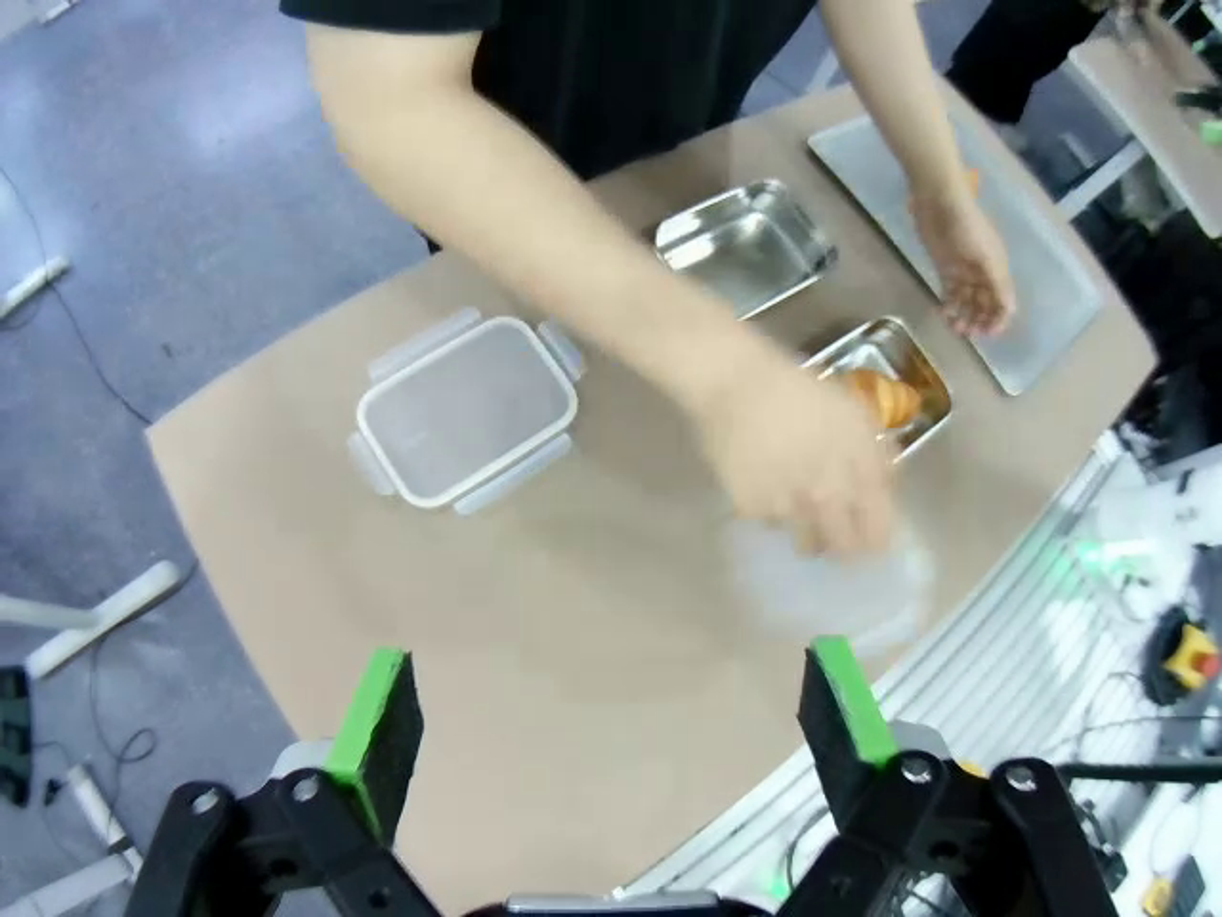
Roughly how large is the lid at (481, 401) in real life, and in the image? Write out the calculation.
True size ~ 18.6 cm
Edges: (381, 462), (553, 359)
Size in the image = sqrt((553 - 381)**2 + (462 - 359)**2) = 200 px
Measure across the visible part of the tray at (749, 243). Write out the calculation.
True size ~ 12.8 cm
Edges: (716, 197), (775, 302)
Size in the image = sqrt((775 - 716)**2 + (302 - 197)**2) = 120 px
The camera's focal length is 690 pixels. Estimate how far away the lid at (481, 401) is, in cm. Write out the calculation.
Distance = focal length * true size / size in the image = 690 * 18.6 / 200 = 64.2 cm
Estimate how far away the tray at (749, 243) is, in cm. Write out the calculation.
Distance = focal length * true size / size in the image = 690 * 12.8 / 120 = 73.6 cm
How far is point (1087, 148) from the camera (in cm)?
233.2
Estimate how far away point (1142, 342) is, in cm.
82.5
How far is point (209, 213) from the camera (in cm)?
158.7
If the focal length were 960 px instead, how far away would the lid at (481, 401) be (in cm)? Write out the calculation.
Distance = focal length * true size / size in the image = 960 * 18.6 / 200 = 89.3 cm
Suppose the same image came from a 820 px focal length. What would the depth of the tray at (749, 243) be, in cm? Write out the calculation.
Distance = focal length * true size / size in the image = 820 * 12.8 / 120 = 87.5 cm
